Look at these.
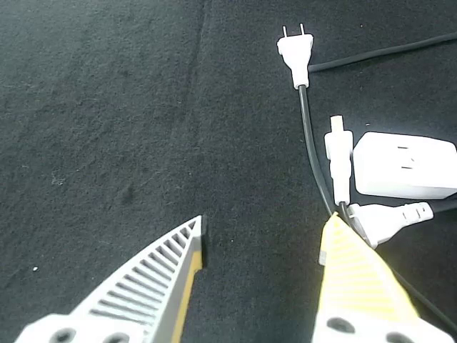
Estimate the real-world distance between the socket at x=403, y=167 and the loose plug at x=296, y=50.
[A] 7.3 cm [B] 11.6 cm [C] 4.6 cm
B
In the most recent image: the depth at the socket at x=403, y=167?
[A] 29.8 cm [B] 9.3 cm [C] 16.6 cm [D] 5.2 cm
C
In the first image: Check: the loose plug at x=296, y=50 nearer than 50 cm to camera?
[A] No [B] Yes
B
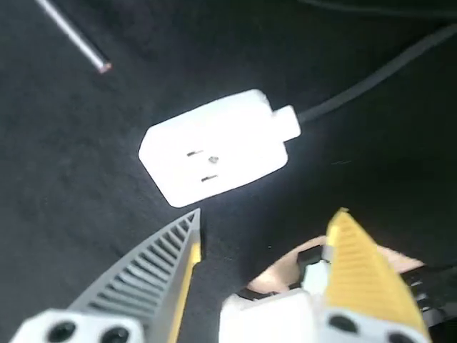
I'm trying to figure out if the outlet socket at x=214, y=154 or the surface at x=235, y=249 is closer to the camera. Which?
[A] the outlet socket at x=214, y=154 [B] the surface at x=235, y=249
A
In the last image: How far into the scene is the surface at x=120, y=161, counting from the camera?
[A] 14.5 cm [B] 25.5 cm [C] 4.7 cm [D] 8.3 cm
A
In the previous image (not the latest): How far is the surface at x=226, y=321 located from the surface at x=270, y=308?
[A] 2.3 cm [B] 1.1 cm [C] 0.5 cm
A
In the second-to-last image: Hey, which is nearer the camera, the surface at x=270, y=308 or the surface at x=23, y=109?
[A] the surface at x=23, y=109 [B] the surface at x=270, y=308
B
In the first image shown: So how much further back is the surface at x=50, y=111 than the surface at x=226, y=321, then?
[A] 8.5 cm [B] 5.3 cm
A
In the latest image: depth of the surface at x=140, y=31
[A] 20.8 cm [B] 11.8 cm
B
